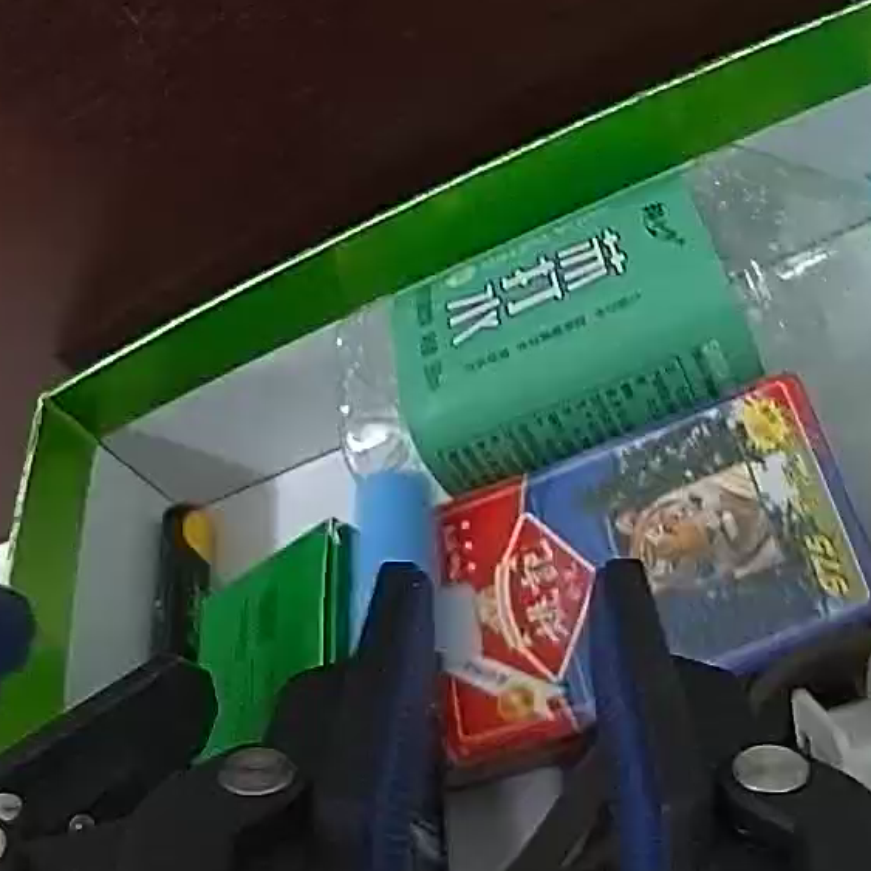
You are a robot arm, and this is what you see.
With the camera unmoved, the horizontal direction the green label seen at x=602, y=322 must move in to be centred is left.
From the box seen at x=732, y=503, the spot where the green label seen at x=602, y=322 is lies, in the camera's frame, 2.2 cm left, 3.3 cm up and 1.9 cm forward.
